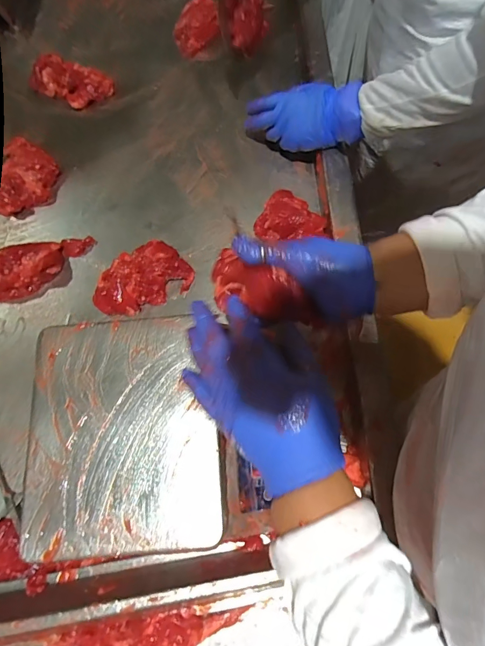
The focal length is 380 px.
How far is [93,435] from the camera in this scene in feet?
1.218

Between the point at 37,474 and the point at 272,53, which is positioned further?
the point at 272,53

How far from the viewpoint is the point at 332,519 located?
233 millimetres

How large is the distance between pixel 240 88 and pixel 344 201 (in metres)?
0.304

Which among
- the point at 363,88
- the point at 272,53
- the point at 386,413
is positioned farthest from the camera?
the point at 272,53

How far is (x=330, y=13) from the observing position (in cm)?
107.9

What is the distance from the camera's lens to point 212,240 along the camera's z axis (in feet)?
1.894

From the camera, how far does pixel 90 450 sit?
1.205 feet

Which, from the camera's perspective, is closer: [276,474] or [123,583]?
[276,474]

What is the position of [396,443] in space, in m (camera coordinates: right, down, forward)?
(0.178, 0.140, 0.427)

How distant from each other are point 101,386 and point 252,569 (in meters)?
0.246

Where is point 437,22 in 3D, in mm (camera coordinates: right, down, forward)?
(232, -354, 457)

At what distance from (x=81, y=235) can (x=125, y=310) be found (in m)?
0.160

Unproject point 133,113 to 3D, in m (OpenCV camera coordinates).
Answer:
(-0.186, -0.359, 0.681)

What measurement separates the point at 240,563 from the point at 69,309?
1.330 ft

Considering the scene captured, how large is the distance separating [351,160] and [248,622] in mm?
788

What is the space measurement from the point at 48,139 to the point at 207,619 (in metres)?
0.754

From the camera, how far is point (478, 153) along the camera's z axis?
1.879 feet

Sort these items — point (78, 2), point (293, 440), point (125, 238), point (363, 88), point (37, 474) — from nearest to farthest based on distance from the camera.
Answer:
1. point (293, 440)
2. point (37, 474)
3. point (363, 88)
4. point (125, 238)
5. point (78, 2)

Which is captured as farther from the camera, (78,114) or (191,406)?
(78,114)

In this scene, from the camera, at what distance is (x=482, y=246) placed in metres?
0.316

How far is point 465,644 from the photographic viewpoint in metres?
0.174

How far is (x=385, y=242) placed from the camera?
1.126 ft
